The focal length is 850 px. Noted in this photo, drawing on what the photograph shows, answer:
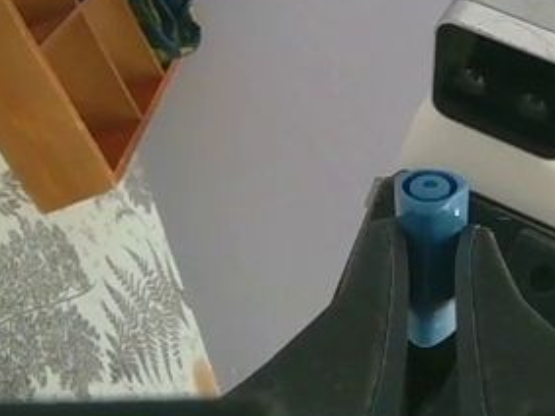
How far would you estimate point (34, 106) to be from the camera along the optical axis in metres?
0.497

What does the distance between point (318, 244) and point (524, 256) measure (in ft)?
1.764

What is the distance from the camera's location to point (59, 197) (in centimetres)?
52.4

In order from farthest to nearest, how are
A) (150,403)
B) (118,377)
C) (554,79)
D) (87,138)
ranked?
(118,377)
(87,138)
(554,79)
(150,403)

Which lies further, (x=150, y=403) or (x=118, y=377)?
(x=118, y=377)

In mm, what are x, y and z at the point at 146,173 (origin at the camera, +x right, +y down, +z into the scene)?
(-108, -32, 768)

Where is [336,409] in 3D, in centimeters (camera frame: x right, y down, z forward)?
(0.6, 1.8, 7.6)

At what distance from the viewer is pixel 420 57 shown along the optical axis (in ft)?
2.363

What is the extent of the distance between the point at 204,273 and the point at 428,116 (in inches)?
21.17

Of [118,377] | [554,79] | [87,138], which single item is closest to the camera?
[554,79]

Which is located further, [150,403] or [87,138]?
[87,138]

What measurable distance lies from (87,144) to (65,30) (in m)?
0.093

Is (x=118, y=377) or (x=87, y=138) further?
(x=118, y=377)

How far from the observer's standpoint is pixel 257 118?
0.753 m

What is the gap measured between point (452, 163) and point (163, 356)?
414 mm

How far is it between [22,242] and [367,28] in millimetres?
357

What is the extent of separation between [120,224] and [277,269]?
172 millimetres

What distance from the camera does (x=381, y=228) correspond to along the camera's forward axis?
0.142 metres

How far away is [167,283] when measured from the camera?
0.664 m

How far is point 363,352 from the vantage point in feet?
0.300

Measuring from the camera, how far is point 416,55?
0.721 meters

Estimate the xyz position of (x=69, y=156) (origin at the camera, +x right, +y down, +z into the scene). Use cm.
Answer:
(-11.4, -3.1, 51.1)

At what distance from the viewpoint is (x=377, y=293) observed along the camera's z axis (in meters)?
0.109
